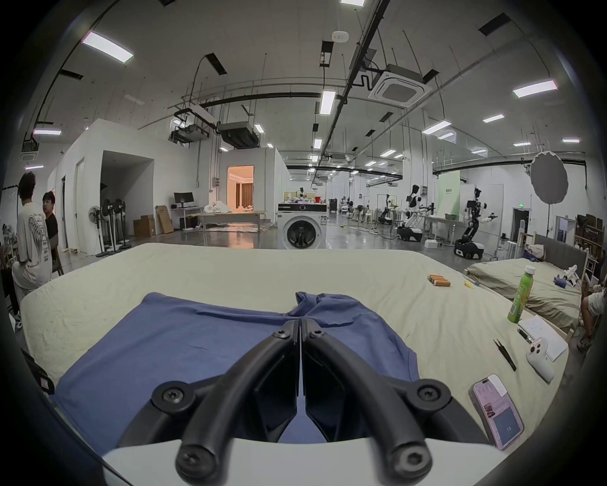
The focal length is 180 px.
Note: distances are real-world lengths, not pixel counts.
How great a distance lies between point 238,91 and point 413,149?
6996 mm

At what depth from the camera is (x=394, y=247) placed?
366.3 centimetres

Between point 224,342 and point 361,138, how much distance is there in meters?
10.072

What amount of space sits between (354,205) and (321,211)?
6408 mm

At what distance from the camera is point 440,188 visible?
14.420ft

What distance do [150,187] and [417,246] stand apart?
7.624 meters

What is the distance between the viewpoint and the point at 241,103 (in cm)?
574.1

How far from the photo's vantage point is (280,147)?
27.798 feet

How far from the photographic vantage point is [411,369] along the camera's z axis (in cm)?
23.1

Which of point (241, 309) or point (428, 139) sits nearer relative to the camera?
point (241, 309)

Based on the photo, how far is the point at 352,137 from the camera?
805.5cm

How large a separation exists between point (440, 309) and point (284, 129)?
991.1cm

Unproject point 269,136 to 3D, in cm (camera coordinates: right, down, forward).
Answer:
(-179.2, -557.9, 823.1)

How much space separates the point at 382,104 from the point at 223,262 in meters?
8.219

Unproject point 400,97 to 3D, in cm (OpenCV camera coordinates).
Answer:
(200.9, -302.5, 256.5)

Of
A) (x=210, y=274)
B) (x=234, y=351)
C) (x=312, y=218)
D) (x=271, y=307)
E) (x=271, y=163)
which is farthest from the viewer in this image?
(x=271, y=163)

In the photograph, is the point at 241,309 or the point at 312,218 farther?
the point at 312,218

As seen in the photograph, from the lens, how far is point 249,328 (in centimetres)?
36.6

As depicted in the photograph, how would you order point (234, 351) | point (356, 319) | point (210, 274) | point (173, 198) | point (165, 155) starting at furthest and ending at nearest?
point (173, 198) → point (165, 155) → point (210, 274) → point (356, 319) → point (234, 351)

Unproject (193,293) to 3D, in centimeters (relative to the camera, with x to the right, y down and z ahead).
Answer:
(-34.8, 15.8, 48.7)

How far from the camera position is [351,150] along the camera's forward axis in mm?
8233

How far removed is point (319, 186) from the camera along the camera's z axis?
800.2 cm

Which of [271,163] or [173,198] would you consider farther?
[271,163]
